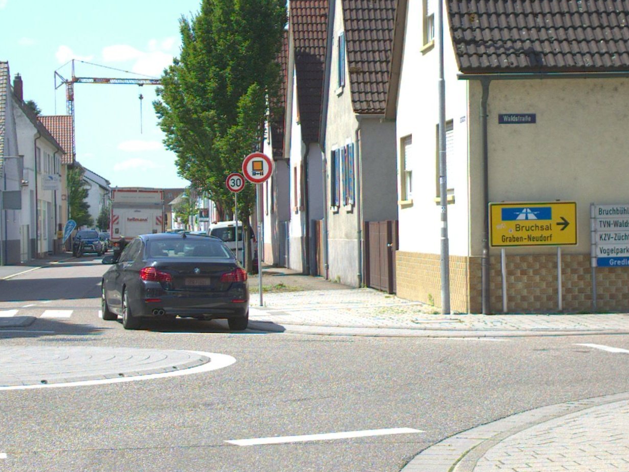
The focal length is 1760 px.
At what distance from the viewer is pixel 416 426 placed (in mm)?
12926

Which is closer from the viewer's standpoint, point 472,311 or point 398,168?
point 472,311

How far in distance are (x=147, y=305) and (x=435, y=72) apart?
905 centimetres

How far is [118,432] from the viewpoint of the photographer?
41.0 feet

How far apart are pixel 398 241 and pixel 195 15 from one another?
19.3m

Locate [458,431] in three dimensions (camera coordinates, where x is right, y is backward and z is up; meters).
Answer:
(1.05, -12.75, -1.41)

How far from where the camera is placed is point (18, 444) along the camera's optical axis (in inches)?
468

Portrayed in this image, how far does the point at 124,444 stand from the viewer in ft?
39.0

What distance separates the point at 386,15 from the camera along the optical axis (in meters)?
43.2

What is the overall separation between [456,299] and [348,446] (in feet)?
52.2

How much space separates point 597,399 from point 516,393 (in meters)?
0.76

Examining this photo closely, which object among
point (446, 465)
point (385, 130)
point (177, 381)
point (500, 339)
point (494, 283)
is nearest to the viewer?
point (446, 465)

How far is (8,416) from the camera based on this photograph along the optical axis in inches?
532

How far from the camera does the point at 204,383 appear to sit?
52.2 ft

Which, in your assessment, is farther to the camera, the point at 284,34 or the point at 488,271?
the point at 284,34

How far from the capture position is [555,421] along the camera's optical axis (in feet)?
43.4

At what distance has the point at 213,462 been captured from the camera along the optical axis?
10998mm

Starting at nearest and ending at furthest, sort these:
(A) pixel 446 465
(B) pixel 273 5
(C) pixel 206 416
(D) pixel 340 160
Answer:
(A) pixel 446 465
(C) pixel 206 416
(D) pixel 340 160
(B) pixel 273 5

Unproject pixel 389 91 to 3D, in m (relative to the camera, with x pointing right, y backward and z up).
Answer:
(1.79, -41.81, 3.41)

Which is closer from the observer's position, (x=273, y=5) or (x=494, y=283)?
(x=494, y=283)

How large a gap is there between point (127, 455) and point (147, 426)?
1541 mm

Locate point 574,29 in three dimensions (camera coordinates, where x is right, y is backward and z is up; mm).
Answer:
(4167, -28174, 3282)

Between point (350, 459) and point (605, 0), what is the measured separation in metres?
18.7
